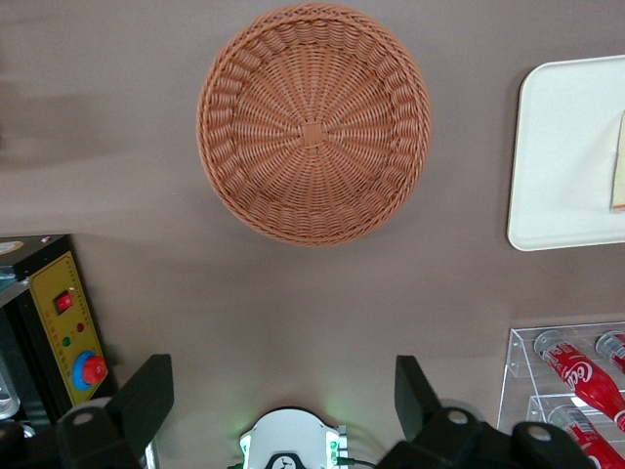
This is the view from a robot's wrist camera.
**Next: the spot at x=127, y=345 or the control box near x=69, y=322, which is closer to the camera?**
The control box near x=69, y=322.

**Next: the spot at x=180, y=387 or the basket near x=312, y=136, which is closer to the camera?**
The basket near x=312, y=136.

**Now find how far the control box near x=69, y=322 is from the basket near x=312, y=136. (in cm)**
45.0 cm.

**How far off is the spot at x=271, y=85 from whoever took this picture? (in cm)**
49.0 cm.

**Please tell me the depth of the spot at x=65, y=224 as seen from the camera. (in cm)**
56.9 cm.

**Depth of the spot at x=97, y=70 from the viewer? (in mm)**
493 mm.

